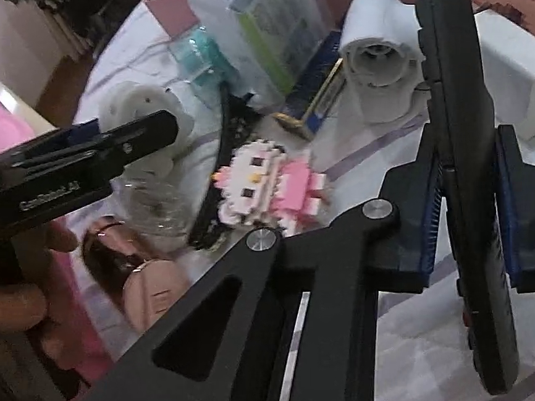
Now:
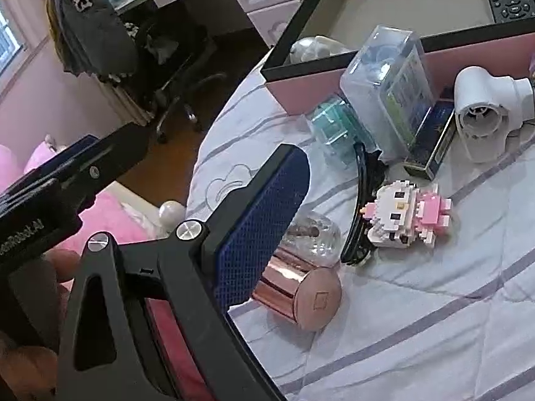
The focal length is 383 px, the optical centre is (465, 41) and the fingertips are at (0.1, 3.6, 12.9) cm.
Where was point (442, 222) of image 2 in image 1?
[310, 207]
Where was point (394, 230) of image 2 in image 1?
[245, 212]
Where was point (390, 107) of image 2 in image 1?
[251, 34]
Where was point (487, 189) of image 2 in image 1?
[378, 163]
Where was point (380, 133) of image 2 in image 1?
[247, 70]
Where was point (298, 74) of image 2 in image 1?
out of view
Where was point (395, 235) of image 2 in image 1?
[246, 220]
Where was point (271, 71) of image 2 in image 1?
out of view
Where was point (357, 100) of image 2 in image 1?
[213, 22]
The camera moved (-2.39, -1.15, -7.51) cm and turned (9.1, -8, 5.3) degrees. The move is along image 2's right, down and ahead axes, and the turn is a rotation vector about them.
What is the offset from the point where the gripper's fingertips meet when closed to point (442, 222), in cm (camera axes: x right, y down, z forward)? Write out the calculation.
Match in image 1: (310, 207)
Lens distortion: large, but it has little effect on this depth
With the camera's turn undone = (310, 207) rotated by (-9.1, 8, -5.3) degrees = (378, 288)
Parallax in y = 288 - 222 = 66 px
Pixels from centre = 288 - 41 = 247 px
Depth = (focal length · move down - pixels from centre · move ahead) / parallax = (383 · (-1.15) - 247 · (-7.51)) / 66 = (-440.45 - (-1854.97)) / 66 = 1414.52 / 66 = 21.4 cm
Right of the camera ≈ -1.4 cm
Down from the camera ≈ 11.0 cm
Offset = (right, down, depth) - fingertips = (-1.4, 11.0, 21.4) - (0.1, 3.6, 12.9) = (-1.5, 7.4, 8.5) cm
Between the fingers? no
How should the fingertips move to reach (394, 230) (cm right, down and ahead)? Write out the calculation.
Match in image 1: (245, 212)
Lens distortion: too large to triangulate
Depth by eye ≈ 19.7 cm
Right of the camera ≈ -4.1 cm
Down from the camera ≈ 10.8 cm
Offset = (right, down, depth) - fingertips = (-4.1, 10.8, 19.7) - (0.1, 3.6, 12.9) = (-4.2, 7.2, 6.8) cm
Between the fingers? no
